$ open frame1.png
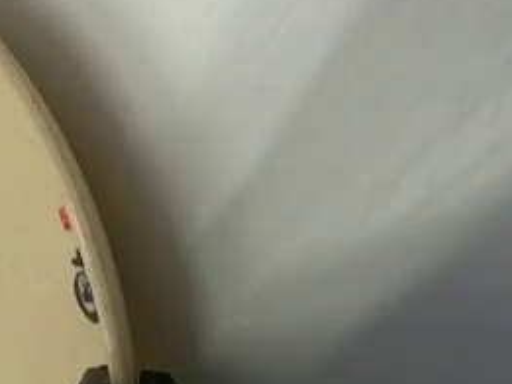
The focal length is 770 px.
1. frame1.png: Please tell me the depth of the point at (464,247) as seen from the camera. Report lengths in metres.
About 0.108 m
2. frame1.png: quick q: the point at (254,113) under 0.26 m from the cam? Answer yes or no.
Yes
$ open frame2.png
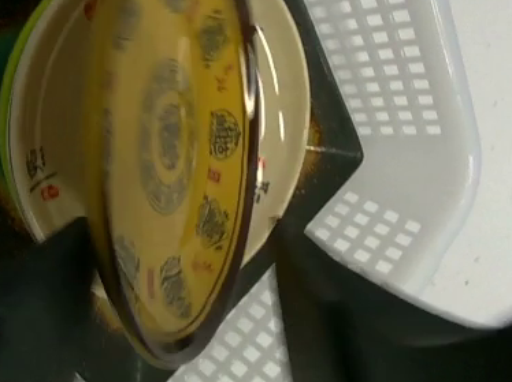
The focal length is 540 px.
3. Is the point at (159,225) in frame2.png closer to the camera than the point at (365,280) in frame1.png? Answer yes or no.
No
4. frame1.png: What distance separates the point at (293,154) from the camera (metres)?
About 0.122 m
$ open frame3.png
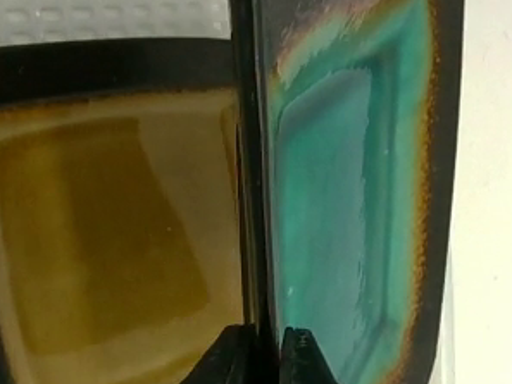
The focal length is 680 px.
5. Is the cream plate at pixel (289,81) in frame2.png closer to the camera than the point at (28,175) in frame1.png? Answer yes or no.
No
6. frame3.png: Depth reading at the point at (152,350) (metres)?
About 0.313 m
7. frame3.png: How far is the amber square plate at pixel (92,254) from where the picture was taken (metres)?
About 0.295 m
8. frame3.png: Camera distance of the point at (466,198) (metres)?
About 0.559 m
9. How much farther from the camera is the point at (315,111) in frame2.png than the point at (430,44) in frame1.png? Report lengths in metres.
0.200 m
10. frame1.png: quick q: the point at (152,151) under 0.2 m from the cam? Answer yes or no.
Yes
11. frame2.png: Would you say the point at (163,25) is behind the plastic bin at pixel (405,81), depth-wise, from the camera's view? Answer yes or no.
No
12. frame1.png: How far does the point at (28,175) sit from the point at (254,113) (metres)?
About 0.058 m
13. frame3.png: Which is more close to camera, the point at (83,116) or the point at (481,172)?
The point at (83,116)
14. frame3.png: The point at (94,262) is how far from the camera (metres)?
About 0.295 m
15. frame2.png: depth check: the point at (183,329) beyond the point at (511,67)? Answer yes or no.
No
